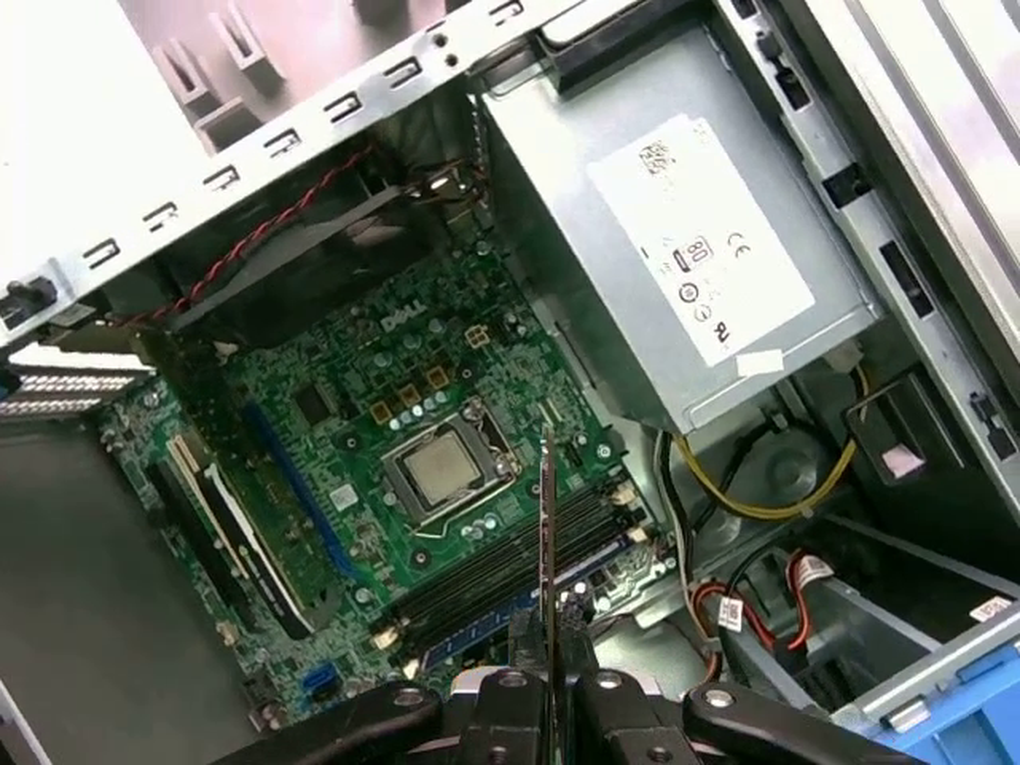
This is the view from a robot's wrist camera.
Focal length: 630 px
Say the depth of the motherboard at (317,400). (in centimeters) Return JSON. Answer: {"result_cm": 35}
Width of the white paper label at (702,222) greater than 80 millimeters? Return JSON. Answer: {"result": false}
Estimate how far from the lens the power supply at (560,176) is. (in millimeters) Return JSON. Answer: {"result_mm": 211}
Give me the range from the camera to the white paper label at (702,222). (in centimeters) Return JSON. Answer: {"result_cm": 21}
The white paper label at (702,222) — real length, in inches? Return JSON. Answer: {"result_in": 3}
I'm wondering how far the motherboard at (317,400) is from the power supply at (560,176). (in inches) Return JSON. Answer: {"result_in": 8}
